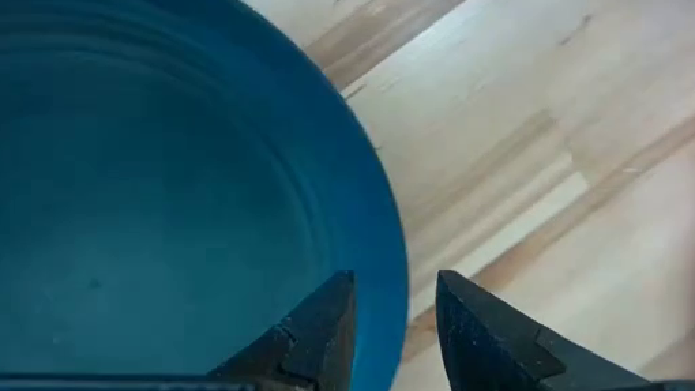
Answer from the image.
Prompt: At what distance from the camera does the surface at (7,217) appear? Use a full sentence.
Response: Along the camera's viewing axis, the surface at (7,217) is 5.6 inches out.

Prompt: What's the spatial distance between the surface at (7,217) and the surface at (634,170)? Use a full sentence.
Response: Going straight from the surface at (7,217) to the surface at (634,170) covers 8.9 inches.

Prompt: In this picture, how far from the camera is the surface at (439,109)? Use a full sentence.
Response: The estimated depth of the surface at (439,109) from the camera is 6.1 inches.

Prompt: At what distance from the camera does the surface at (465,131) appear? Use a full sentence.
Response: In camera coordinates, the surface at (465,131) has a depth of 6.2 inches.

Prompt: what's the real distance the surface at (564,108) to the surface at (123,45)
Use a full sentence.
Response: The distance of the surface at (564,108) from the surface at (123,45) is about 6.0 inches.

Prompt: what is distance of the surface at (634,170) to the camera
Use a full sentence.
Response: The photo places the surface at (634,170) at a depth of 6.8 inches.

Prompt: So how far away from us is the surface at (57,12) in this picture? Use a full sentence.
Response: The camera is separated from the surface at (57,12) by 5.1 inches.

